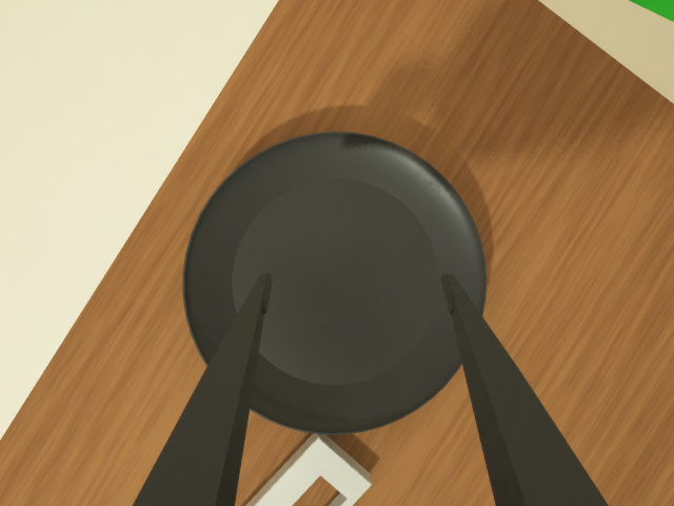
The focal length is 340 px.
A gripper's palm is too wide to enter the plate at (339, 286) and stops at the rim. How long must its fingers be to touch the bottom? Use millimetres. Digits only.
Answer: 12
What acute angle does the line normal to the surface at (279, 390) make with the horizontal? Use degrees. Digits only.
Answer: 67
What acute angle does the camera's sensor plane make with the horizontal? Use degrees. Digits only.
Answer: 5
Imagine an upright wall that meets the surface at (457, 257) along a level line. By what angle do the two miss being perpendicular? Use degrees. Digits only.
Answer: 24
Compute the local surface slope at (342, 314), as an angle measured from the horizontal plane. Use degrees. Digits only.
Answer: 0
